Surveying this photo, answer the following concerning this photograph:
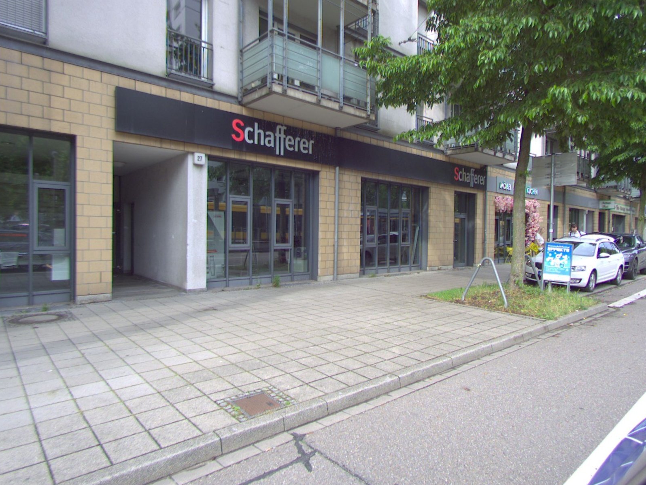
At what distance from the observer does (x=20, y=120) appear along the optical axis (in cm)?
658

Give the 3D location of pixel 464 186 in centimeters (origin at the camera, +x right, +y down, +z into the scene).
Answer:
(564, -212, 1610)

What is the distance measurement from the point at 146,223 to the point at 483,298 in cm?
865

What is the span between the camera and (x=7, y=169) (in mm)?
9612

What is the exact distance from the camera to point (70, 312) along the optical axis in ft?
21.6

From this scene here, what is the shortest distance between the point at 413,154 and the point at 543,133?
179 inches

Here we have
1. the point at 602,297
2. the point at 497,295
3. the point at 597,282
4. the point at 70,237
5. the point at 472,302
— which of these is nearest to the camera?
the point at 70,237

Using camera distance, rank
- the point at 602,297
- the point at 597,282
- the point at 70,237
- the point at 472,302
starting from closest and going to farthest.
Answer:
the point at 70,237 < the point at 472,302 < the point at 602,297 < the point at 597,282

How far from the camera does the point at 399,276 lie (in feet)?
41.4

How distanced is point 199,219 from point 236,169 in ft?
21.5

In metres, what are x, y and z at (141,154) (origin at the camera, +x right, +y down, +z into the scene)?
(-4.12, -1.93, 9.01)

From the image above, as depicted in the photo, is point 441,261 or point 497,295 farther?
point 441,261

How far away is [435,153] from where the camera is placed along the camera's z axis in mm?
14648

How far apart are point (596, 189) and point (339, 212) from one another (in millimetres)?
23890

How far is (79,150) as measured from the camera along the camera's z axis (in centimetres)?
720

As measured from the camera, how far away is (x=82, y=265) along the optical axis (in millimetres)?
7285

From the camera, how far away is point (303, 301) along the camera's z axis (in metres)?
8.03

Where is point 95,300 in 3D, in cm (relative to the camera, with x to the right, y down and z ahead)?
(-425, 103, 741)

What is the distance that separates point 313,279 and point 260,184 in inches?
376

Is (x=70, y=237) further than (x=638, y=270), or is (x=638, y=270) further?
(x=638, y=270)

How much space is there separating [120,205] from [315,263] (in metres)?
6.53

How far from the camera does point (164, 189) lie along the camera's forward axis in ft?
31.8

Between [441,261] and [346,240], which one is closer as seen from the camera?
[346,240]
